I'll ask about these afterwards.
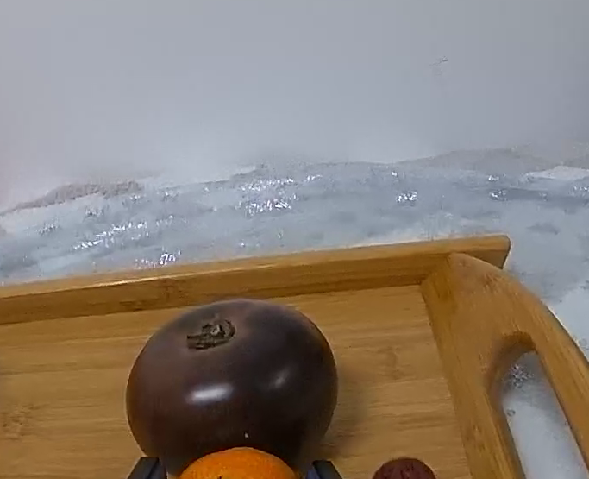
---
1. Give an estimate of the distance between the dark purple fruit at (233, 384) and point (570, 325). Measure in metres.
0.165 meters
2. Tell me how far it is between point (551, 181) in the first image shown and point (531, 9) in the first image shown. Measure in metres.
0.205 meters
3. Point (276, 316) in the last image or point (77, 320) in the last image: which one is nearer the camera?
Point (276, 316) in the last image
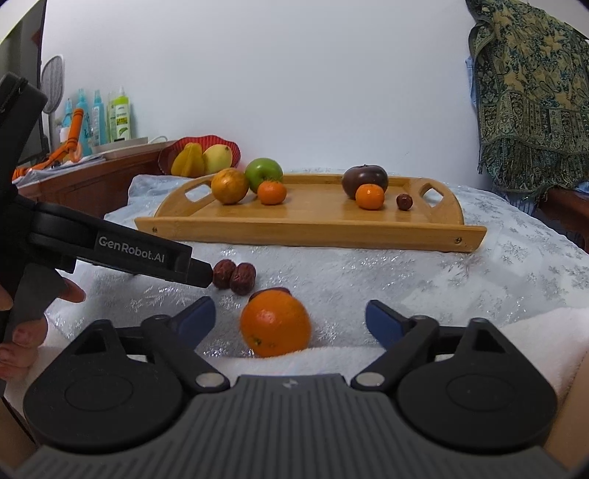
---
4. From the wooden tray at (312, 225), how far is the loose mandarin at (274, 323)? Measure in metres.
0.143 meters
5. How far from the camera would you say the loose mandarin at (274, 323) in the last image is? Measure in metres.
0.122 meters
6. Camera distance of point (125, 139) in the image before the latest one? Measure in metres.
0.593 meters
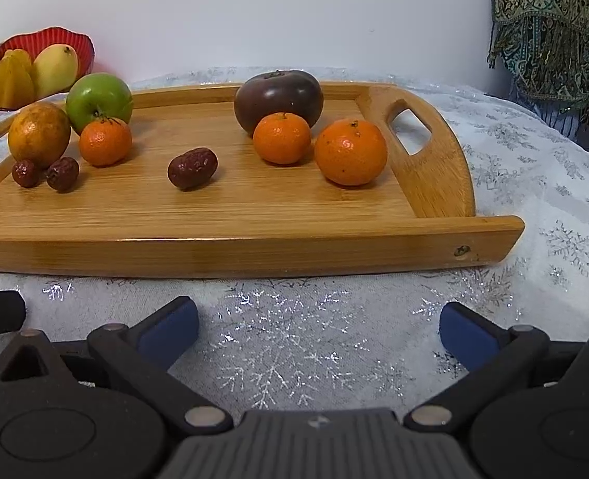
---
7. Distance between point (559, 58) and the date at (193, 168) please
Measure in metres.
0.627 meters
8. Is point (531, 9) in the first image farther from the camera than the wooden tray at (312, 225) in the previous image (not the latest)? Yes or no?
Yes
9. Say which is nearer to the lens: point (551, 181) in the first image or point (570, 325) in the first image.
Point (570, 325) in the first image
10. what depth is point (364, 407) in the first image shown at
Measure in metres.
0.222 meters
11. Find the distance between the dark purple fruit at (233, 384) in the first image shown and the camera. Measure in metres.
0.179 meters
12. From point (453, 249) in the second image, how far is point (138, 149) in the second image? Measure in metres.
0.700 meters
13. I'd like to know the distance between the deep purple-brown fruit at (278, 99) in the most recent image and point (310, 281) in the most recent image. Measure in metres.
0.144 meters
